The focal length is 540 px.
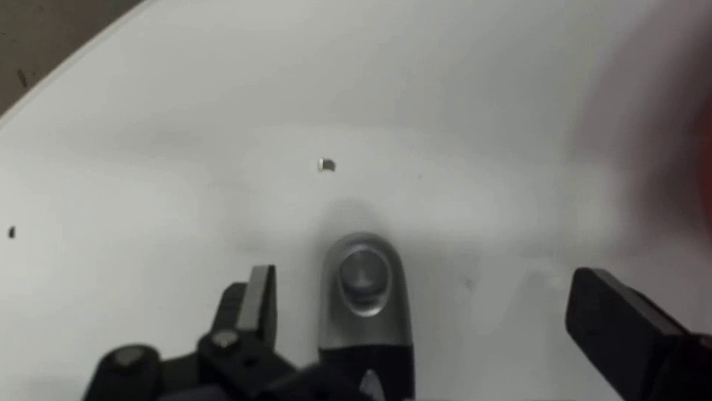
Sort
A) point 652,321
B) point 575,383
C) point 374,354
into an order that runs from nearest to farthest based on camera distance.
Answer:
1. point 652,321
2. point 374,354
3. point 575,383

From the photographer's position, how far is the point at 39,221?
163 mm

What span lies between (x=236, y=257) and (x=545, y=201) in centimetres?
9.8

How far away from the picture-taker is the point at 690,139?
0.17 meters

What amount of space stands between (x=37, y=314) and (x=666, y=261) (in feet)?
0.67

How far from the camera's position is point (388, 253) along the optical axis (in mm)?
166

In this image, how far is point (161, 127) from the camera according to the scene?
0.16 m

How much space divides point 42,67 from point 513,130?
918 millimetres

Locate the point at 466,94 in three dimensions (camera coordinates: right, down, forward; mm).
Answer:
(33, -31, 164)

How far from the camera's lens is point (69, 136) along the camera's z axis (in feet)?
0.52

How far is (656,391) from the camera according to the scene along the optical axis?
0.10 metres

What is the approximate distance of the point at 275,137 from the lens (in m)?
0.16

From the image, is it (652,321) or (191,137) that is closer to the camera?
(652,321)

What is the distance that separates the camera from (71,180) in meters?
0.16

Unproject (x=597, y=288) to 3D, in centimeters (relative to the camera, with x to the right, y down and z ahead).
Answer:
(6.5, 2.4, 15.0)

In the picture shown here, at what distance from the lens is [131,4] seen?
848 millimetres

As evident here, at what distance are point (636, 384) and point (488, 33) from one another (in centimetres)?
10.2

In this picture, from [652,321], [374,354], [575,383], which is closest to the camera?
[652,321]

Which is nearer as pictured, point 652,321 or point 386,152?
point 652,321

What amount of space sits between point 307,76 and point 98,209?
0.253 feet

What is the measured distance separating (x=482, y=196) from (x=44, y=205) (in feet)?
0.45

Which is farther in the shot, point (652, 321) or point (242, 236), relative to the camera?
point (242, 236)

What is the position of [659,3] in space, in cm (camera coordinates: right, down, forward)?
(8.6, -5.6, 16.3)
